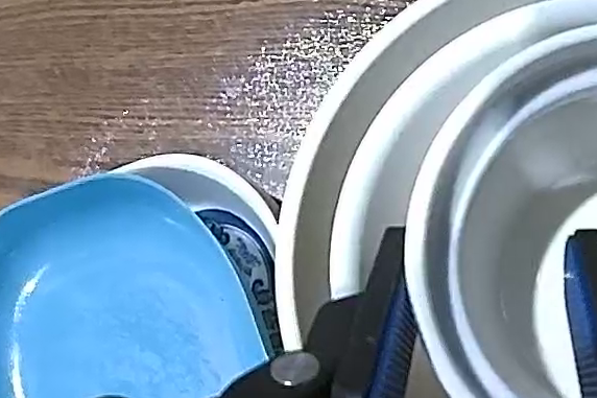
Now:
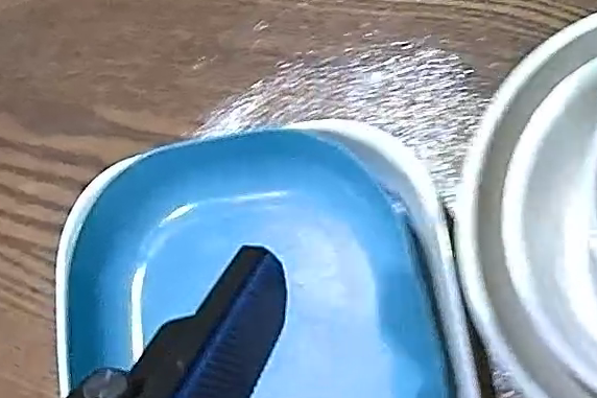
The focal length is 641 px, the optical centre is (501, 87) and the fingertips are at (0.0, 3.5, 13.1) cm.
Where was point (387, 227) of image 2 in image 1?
[228, 276]
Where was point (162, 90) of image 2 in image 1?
[28, 130]
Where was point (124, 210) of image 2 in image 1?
out of view
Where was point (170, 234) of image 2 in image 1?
[36, 300]
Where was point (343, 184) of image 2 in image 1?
[179, 229]
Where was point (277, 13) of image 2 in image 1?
[130, 23]
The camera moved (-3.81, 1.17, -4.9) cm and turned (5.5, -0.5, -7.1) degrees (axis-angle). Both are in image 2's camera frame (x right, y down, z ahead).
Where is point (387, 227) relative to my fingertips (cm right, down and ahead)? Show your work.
Match in image 1: (228, 276)
Lens distortion: too large to triangulate
Estimated depth ≈ 18.9 cm
Right of the camera = (x - centre x) · depth / focal length = (387 - 501) · 18.9 / 641 = -3.4 cm
Down from the camera = (y - centre y) · depth / focal length = (227 - 87) · 18.9 / 641 = 4.1 cm
From the fingertips = (right, down, depth) - fingertips = (-3.4, 4.1, 18.9) - (0.0, 3.5, 13.1) = (-3.4, 0.6, 5.8) cm
Would the fingertips close on that exact spot? no
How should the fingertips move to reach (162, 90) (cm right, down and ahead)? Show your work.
Match in image 1: (28, 130)
Lens distortion: too large to triangulate
Estimated depth ≈ 25.0 cm
Right of the camera ≈ -14.7 cm
Down from the camera ≈ 0.1 cm
From the fingertips = (right, down, depth) - fingertips = (-14.7, 0.1, 25.0) - (0.0, 3.5, 13.1) = (-14.7, -3.4, 11.9) cm
Would the fingertips close on that exact spot? no
